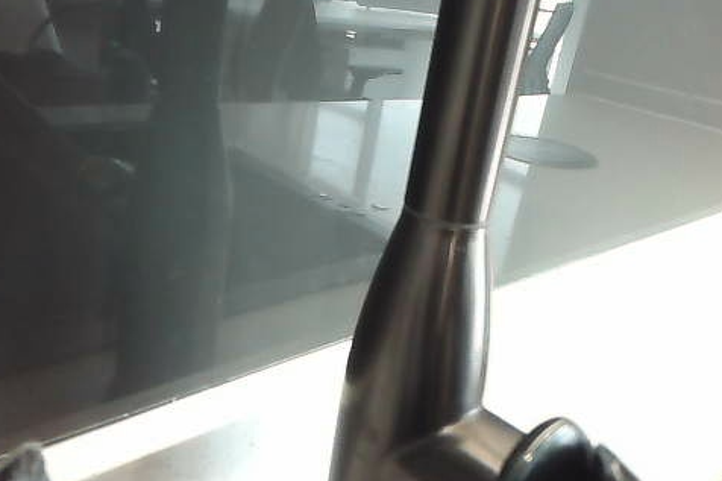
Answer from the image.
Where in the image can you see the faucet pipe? column 475, row 134
